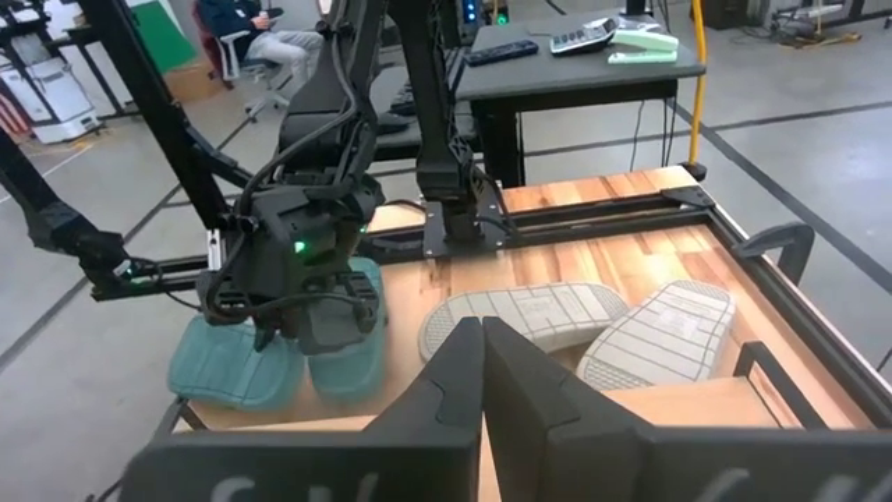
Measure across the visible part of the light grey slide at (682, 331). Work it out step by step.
Physical span ≈ 14.1 cm
Edge pixels: (596, 339), (729, 327)
Span in the image = √((729 − 596)² + (339 − 327)²) = 134 px
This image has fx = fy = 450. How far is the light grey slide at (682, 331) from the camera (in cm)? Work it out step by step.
Depth = focal length × physical span ÷ span in the image = 450 × 14.1 ÷ 134 = 47.4 cm
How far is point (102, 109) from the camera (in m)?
4.718
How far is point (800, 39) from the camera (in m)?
3.736
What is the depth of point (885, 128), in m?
2.447
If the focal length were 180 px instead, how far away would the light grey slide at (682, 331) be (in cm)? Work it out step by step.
Depth = focal length × physical span ÷ span in the image = 180 × 14.1 ÷ 134 = 18.9 cm
